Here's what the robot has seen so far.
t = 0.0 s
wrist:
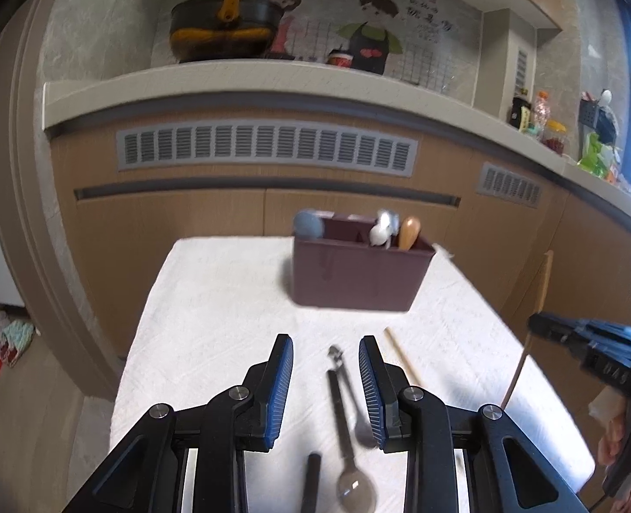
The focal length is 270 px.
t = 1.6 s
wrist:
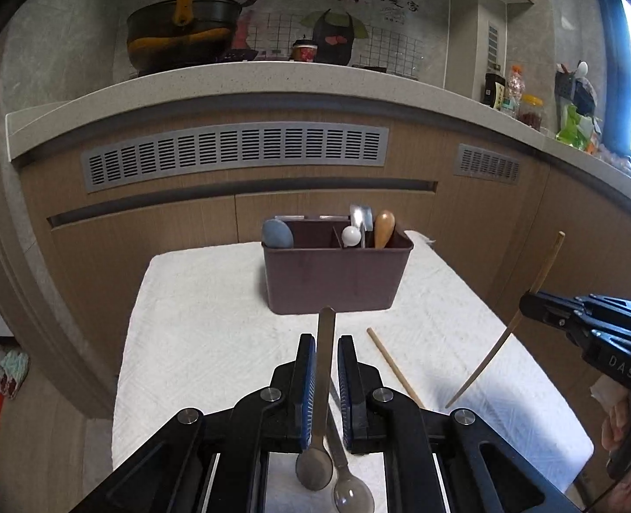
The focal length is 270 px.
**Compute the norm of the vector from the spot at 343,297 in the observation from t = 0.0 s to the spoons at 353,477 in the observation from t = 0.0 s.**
230 millimeters

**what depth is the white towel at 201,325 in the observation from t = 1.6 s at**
329 millimeters

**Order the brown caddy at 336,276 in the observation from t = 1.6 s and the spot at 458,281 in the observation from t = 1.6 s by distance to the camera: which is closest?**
the brown caddy at 336,276 in the observation from t = 1.6 s

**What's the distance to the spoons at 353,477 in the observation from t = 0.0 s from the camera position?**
168 millimeters

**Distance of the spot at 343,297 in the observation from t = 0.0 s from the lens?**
357 millimeters

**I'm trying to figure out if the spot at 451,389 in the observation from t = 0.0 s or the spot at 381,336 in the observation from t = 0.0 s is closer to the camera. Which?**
the spot at 451,389 in the observation from t = 0.0 s

